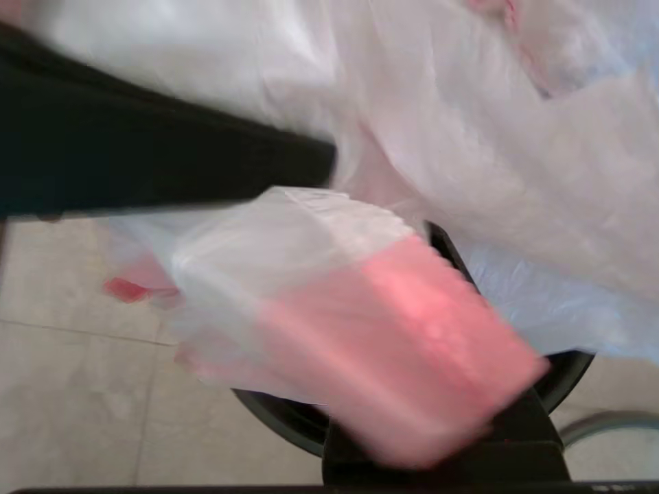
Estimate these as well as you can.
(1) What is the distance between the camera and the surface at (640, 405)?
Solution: 40.3 centimetres, roughly.
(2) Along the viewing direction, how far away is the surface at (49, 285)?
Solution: Looks like 68.3 centimetres.
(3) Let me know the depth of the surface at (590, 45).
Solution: 37.3 centimetres.
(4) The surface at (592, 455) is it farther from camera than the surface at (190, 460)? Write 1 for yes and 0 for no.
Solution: 0
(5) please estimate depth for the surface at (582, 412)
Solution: 42.0 centimetres, roughly.
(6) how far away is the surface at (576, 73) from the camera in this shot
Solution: Approximately 39.6 centimetres.
